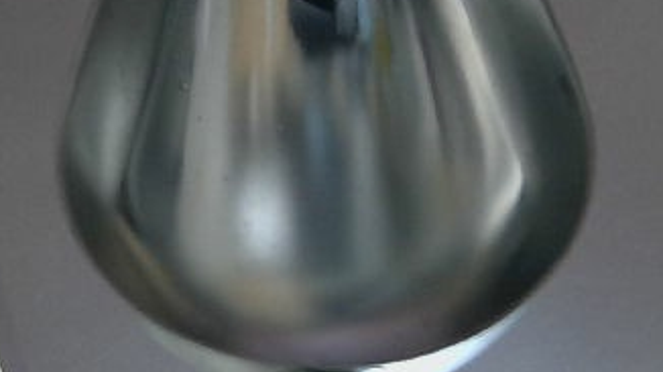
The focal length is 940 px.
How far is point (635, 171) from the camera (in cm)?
42.3
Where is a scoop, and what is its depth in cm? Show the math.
Pixel: (326, 147)
Endpoints: (61, 159), (516, 304)
Size in pixels = √((516 - 61)² + (304 - 159)²) = 478 px
Real size ≈ 7.9 cm
Distance = focal length × real size / size in pixels = 940 × 7.9 / 478 = 15.5 cm
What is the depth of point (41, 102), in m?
0.374
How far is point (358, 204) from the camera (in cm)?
14.1
